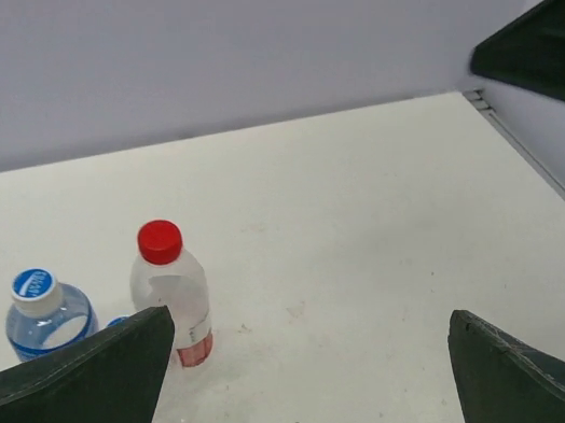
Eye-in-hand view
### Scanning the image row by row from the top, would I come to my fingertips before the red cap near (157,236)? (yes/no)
No.

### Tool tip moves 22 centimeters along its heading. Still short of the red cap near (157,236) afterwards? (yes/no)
no

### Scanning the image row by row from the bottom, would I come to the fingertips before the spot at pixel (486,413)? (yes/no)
No.

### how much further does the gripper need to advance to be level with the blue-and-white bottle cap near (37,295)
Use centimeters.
Along the gripper's pointing direction, the blue-and-white bottle cap near (37,295) lies ahead of the fingertips by 10.2 centimeters.

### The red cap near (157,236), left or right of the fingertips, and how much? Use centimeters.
The arm's lateral step to align the jaws with the red cap near (157,236) is 12.0 centimeters left.

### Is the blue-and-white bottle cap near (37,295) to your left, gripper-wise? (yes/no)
yes

